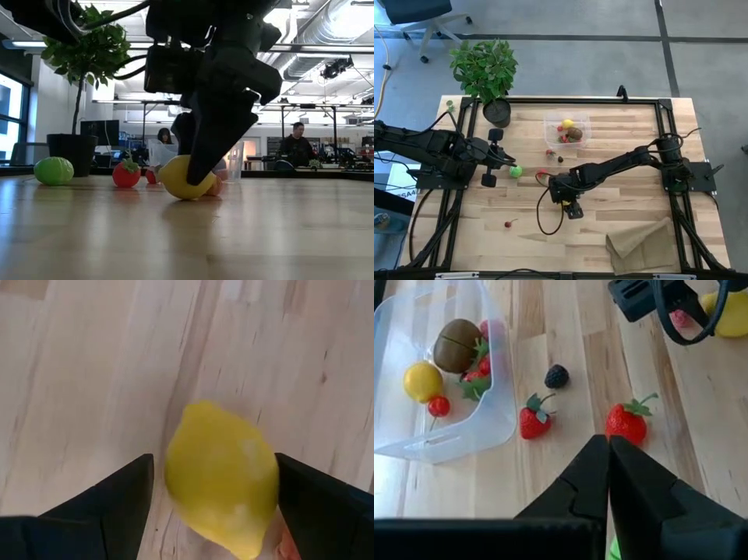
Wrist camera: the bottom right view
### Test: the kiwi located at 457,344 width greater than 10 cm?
nope

